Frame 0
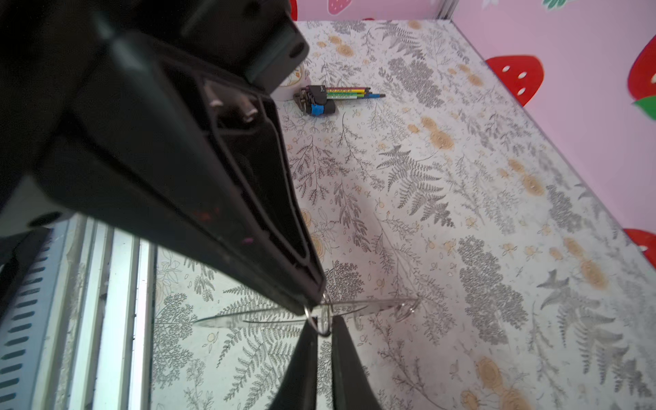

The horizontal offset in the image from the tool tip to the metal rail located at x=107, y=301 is 235 mm to the left.
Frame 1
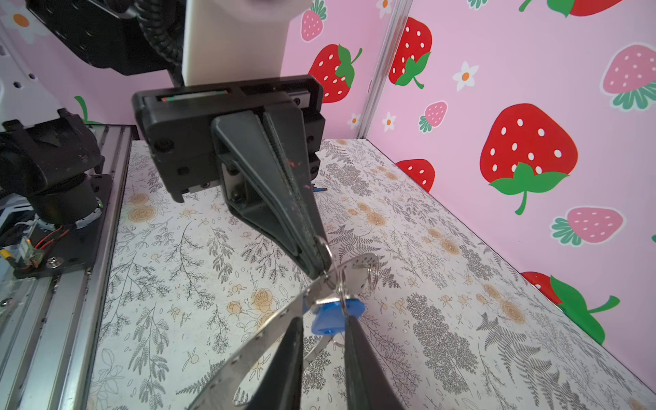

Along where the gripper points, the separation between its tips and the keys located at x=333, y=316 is 11 mm.
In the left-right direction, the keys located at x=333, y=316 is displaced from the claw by 6 mm to the right.
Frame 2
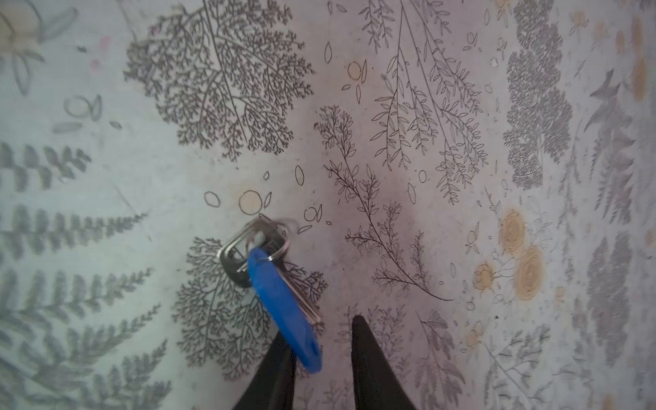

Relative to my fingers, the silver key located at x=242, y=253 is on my left.
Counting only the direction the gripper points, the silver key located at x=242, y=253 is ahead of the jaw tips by 11 mm.
